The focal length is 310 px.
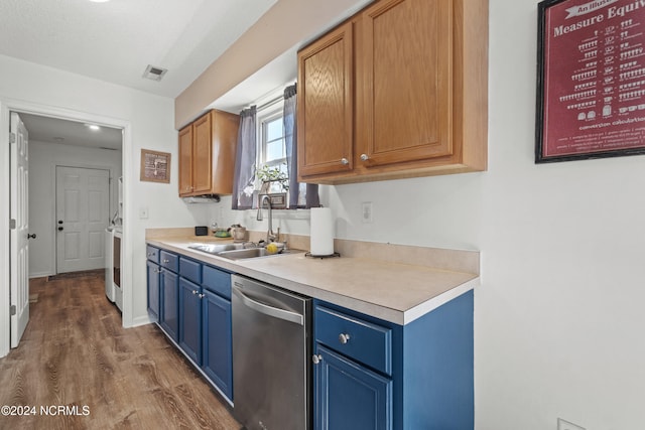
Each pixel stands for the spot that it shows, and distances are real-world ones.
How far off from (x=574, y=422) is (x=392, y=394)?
749 mm

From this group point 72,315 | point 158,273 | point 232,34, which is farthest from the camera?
point 72,315

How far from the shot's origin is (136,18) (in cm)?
203

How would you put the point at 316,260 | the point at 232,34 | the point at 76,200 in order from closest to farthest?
the point at 316,260 → the point at 232,34 → the point at 76,200

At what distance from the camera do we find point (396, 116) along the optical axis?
1294 mm

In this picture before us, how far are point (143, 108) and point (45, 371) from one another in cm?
243

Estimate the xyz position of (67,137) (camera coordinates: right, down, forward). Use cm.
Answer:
(-412, -125, 497)

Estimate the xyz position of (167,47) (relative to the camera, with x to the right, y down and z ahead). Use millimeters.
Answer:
(-1188, -1285, 2371)

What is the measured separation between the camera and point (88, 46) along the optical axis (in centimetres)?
235

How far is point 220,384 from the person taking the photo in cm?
181

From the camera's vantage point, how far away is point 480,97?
1.25m

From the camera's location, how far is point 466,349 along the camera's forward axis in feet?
4.21

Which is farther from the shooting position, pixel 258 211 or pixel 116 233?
pixel 116 233

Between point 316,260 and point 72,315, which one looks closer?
point 316,260

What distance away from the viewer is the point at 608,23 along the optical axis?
3.36ft

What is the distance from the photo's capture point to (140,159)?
3166mm

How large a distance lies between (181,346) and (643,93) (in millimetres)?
2845

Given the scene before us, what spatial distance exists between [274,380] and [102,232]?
6095 mm

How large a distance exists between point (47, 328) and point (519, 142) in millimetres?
4100

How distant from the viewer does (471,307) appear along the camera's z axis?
1.33 m

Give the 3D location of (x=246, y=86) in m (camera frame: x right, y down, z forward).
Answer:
(-0.56, -0.95, 2.28)

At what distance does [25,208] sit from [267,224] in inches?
99.8

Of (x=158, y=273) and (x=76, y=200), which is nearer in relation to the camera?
(x=158, y=273)
